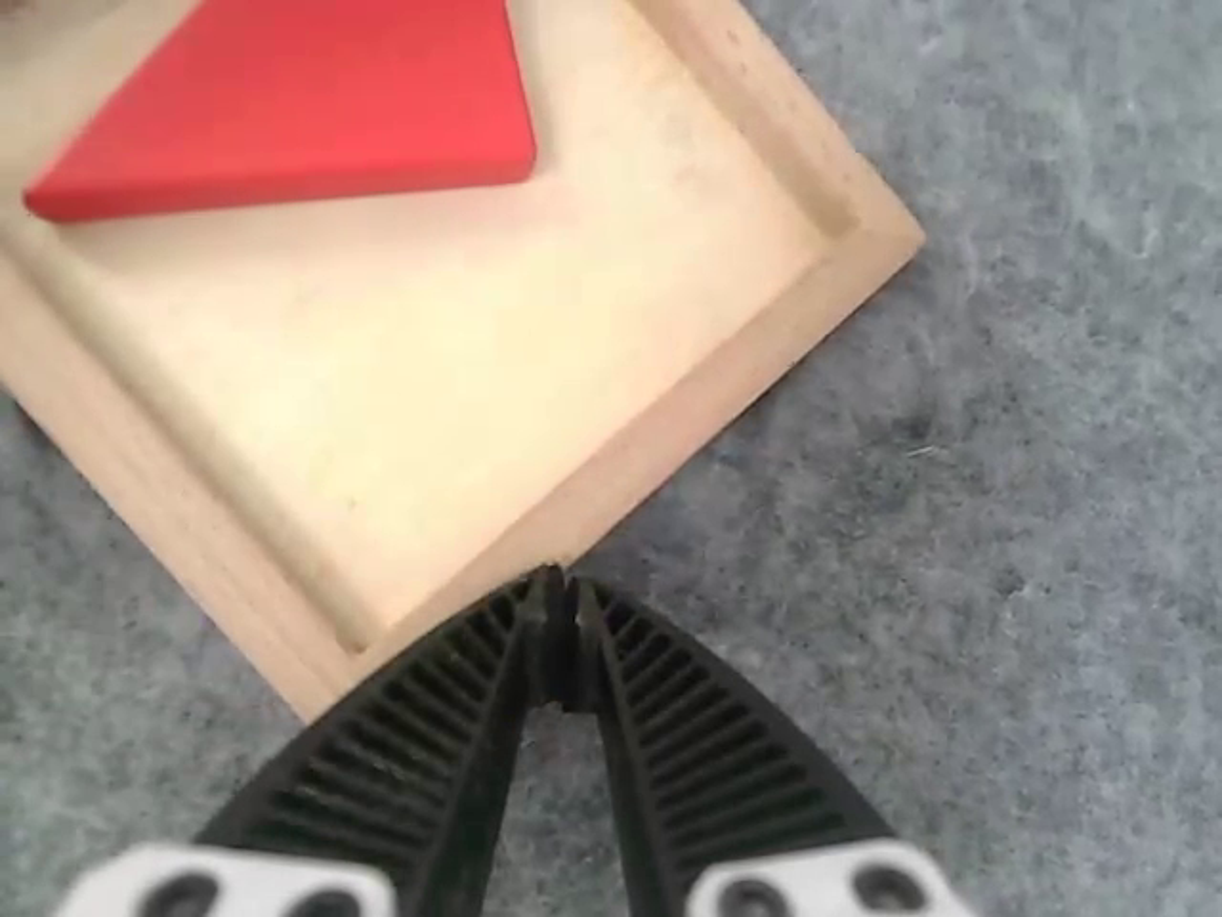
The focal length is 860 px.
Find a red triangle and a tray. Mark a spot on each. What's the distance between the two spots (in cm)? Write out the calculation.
Red triangle: pixel (308, 94), depth ≈ 12.8 cm
Tray: pixel (726, 400), depth ≈ 14.1 cm
Gap in the image plane ≈ 7.7 cm
Depth gap = 14.1 − 12.8 = 1.3 cm
Distance = √(gap in the image plane² + depth gap²) = √(7.7² + 1.3²) = 7.8 cm
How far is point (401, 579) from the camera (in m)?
0.130
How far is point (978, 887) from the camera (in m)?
0.146
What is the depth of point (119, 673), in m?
0.127
